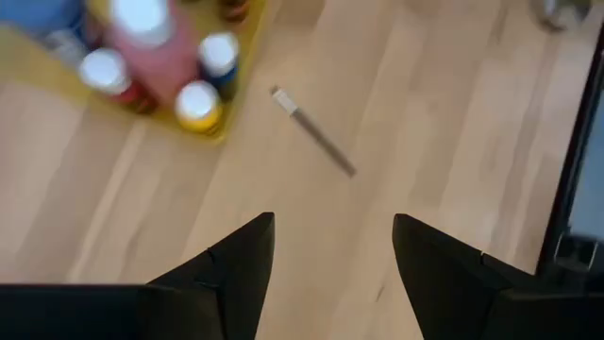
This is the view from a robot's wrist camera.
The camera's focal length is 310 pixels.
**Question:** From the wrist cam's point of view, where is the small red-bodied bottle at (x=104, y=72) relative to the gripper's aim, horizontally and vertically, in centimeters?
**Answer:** 15.7 to the left, 4.9 up

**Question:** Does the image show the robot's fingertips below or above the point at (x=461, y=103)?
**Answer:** below

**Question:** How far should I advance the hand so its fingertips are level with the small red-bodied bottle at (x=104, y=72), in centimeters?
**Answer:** 13.6

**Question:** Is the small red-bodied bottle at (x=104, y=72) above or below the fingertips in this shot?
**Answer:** above

